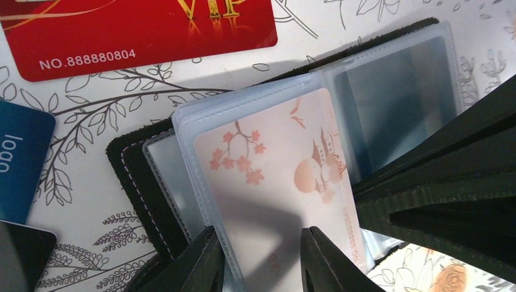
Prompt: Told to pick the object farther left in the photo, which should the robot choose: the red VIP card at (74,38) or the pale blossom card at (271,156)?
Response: the red VIP card

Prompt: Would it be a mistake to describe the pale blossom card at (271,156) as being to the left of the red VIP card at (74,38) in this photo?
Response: yes

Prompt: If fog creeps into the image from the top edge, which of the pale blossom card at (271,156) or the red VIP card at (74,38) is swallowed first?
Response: the red VIP card

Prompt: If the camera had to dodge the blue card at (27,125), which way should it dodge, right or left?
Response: right

